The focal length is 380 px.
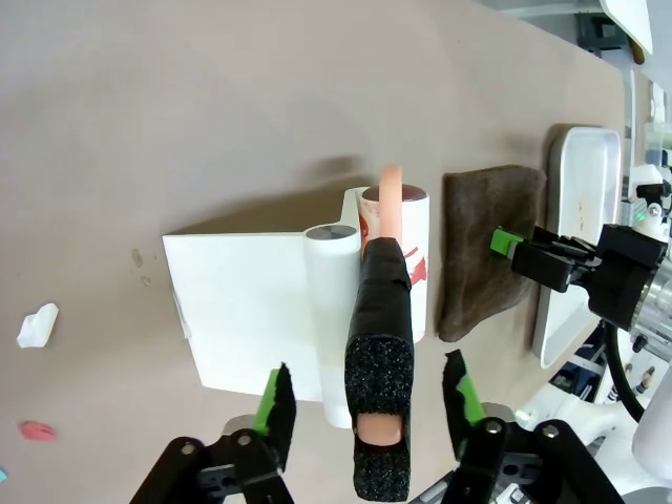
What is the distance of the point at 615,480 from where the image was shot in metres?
0.516

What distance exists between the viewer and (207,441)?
0.809 ft

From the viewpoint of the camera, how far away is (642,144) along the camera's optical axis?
1.345 meters

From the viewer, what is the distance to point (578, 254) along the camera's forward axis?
0.309 m

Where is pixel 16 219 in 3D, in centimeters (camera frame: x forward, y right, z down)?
(14.8, -16.6, -1.9)

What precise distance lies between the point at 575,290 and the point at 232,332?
61.8 cm

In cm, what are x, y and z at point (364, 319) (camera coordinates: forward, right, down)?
(11.3, 0.9, 1.9)

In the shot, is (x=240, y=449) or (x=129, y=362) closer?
(x=240, y=449)

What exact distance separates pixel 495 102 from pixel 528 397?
509 mm

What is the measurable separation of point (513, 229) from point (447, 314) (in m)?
0.121

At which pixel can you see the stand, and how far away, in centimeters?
(242, 314), 20.1 centimeters

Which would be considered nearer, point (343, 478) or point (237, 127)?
point (237, 127)

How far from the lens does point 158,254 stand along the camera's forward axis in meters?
0.199

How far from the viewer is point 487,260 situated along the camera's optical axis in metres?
0.364

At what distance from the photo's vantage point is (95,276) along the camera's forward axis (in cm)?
18.1

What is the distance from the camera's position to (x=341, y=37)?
226 millimetres

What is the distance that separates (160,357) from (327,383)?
0.107 m

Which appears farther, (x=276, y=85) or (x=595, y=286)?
(x=595, y=286)
